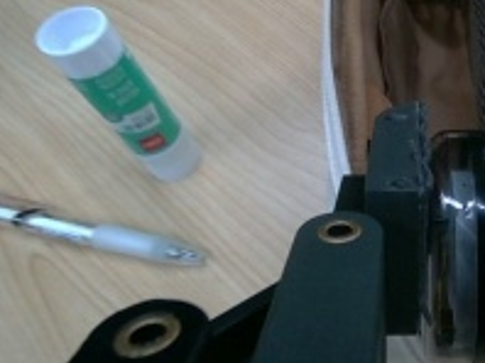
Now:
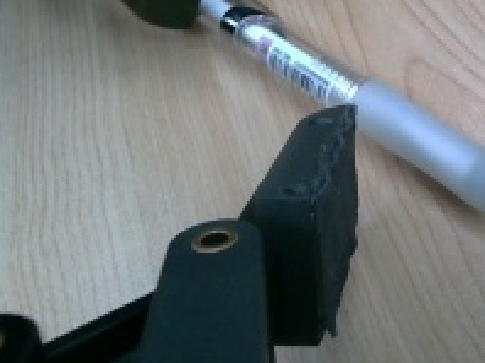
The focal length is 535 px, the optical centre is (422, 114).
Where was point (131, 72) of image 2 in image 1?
out of view
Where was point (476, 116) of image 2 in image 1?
out of view
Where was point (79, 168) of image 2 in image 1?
out of view
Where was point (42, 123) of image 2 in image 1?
out of view
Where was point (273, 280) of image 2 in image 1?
on the gripper
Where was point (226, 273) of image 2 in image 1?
on the gripper
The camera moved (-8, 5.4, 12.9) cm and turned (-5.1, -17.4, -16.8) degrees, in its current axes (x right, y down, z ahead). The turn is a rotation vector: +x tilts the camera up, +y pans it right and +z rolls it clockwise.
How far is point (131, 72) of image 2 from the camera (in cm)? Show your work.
Match in image 1: out of view, so can't triangulate
Estimated depth ≈ 14.5 cm
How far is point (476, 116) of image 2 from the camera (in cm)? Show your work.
Match in image 1: out of view, so can't triangulate
Estimated depth ≈ 12.3 cm
